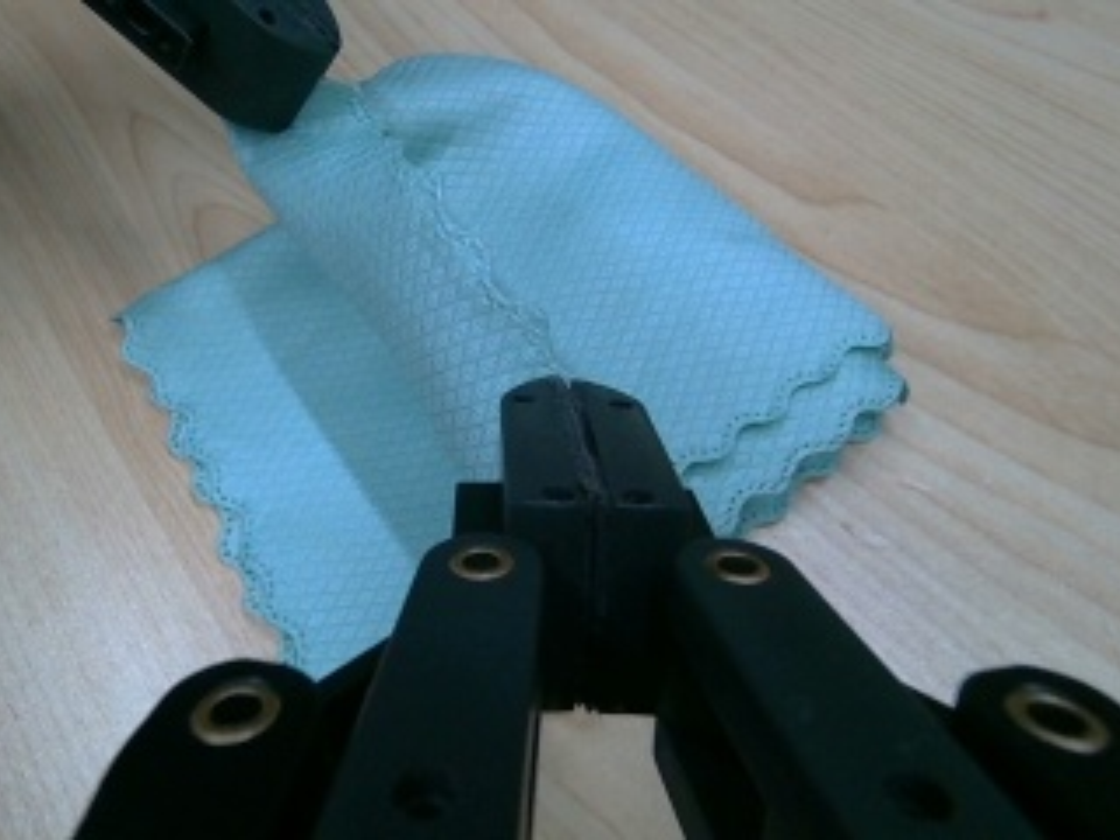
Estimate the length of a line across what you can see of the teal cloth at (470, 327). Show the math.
Physical size ~ 13.7 cm
Endpoints: (174, 429), (763, 228)
Size in the image = sqrt((763 - 174)**2 + (429 - 228)**2) = 622 px
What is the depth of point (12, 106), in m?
0.22
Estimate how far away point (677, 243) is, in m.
0.15
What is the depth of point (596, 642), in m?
0.08
